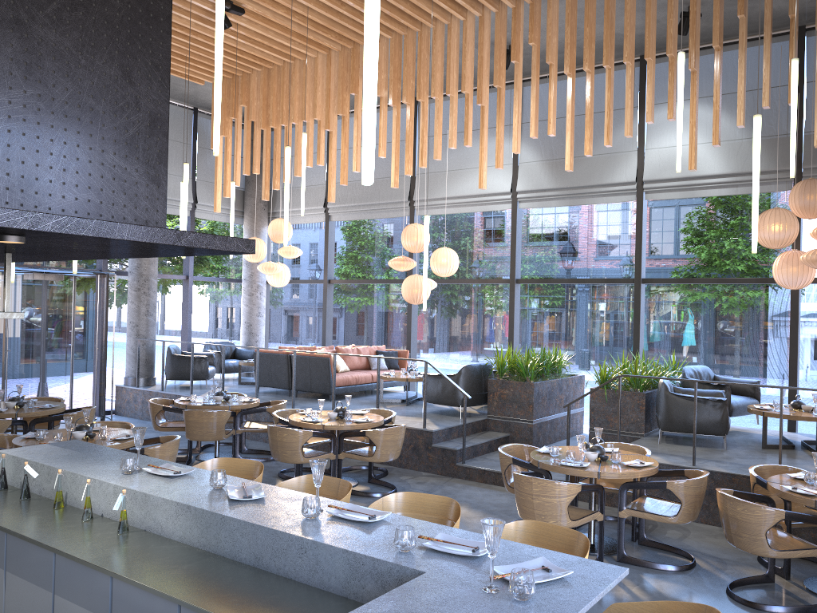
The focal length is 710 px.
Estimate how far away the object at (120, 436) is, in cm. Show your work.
Opposite edges: (107, 436), (133, 436)
Real size ≈ 23.4 cm
Size in pixels = 133 - 107 = 26 px
Distance = focal length × real size / size in pixels = 710 × 23.4 / 26 = 639.0 cm
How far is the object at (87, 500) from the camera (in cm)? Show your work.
Opposite edges: (89, 479), (87, 521)
Real size ≈ 21.3 cm
Size in pixels = √((89 - 87)² + (521 - 479)²) = 42 px
Distance = focal length × real size / size in pixels = 710 × 21.3 / 42 = 360.1 cm
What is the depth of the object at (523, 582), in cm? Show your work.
Opposite edges: (521, 567), (521, 601)
Real size ≈ 10.8 cm
Size in pixels = 601 - 567 = 34 px
Distance = focal length × real size / size in pixels = 710 × 10.8 / 34 = 225.5 cm
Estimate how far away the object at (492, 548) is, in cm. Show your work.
Opposite edges: (492, 518), (492, 593)
Real size ≈ 24.7 cm
Size in pixels = 593 - 518 = 75 px
Distance = focal length × real size / size in pixels = 710 × 24.7 / 75 = 233.8 cm
